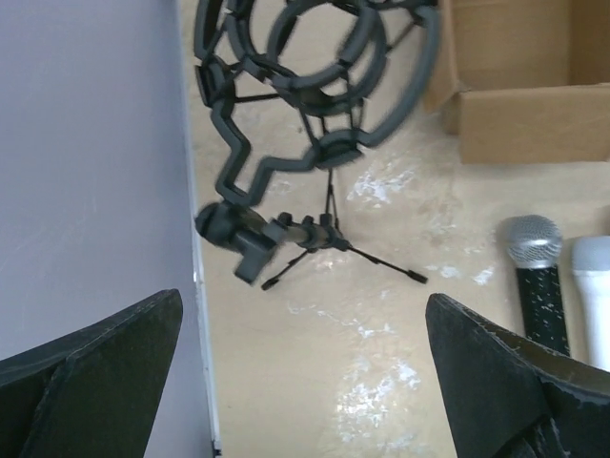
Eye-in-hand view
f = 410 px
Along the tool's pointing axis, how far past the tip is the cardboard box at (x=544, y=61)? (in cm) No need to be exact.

approximately 34 cm

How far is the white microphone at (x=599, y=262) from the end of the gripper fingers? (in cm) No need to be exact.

approximately 35 cm

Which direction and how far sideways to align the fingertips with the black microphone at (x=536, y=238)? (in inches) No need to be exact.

right: 8 in

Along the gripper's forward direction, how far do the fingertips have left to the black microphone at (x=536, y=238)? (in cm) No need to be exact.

approximately 18 cm

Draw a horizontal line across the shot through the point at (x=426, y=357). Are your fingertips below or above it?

above

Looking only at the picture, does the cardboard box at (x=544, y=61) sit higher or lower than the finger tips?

higher

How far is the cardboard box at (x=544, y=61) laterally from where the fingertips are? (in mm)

right: 241 mm

